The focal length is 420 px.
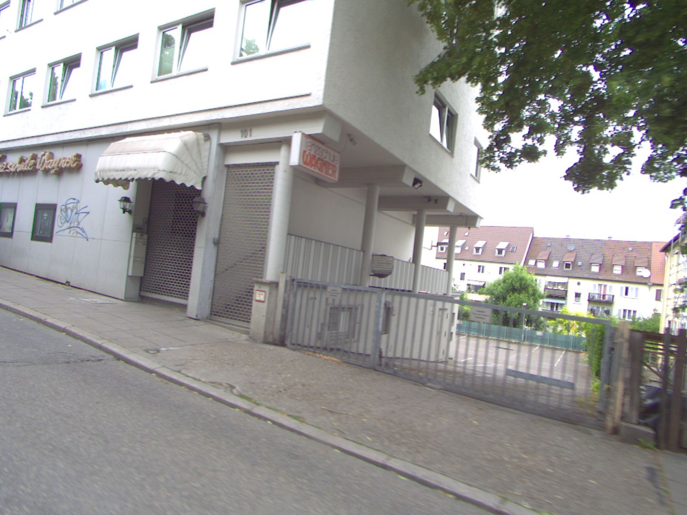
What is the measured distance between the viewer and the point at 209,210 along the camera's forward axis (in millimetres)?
8959

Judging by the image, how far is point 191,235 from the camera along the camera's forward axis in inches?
380

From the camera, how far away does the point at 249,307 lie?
30.3ft

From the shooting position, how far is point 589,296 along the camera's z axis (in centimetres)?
5701

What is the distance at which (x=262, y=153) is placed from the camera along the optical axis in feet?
28.2

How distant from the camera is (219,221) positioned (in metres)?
9.19

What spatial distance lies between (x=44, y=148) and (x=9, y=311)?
7.22 m

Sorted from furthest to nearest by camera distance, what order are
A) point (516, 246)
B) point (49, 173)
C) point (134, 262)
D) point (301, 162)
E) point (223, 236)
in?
point (516, 246) → point (49, 173) → point (134, 262) → point (223, 236) → point (301, 162)

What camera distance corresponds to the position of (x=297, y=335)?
8.34 metres

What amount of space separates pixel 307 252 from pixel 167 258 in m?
4.45

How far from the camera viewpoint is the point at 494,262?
64406 mm

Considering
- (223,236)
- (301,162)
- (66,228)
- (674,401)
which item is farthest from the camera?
(66,228)

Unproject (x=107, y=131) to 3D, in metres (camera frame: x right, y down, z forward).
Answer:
(-5.95, -3.05, 11.00)

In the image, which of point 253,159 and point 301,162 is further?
point 253,159

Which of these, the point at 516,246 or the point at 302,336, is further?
the point at 516,246

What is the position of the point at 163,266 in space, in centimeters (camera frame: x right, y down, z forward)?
(-464, 23, 1107)

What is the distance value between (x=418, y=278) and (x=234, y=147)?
7.33 m

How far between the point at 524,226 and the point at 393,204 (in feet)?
196

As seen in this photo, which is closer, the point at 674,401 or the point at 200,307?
the point at 674,401

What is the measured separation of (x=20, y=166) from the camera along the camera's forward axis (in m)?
13.7

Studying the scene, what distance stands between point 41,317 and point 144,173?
3.10m

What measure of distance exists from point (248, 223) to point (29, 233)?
8.09 m

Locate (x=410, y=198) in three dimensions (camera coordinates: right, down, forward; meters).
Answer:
(2.21, -1.87, 13.98)
